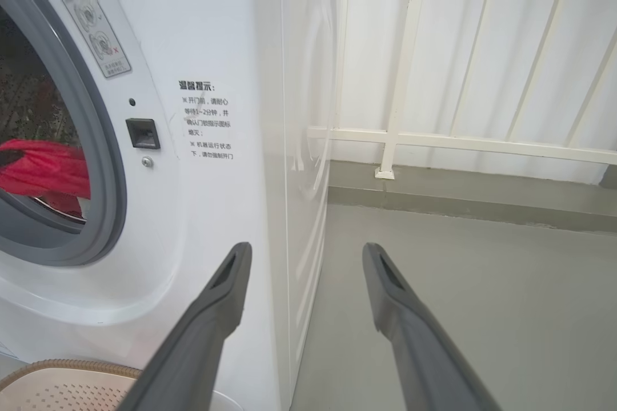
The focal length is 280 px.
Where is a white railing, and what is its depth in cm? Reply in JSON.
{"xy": [476, 142], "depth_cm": 101.2}
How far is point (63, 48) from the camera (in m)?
0.194
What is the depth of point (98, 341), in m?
0.388
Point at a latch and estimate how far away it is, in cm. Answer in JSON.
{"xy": [141, 133], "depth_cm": 21.8}
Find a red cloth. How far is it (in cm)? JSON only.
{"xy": [36, 166], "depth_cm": 29.6}
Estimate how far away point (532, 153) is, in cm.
98.0
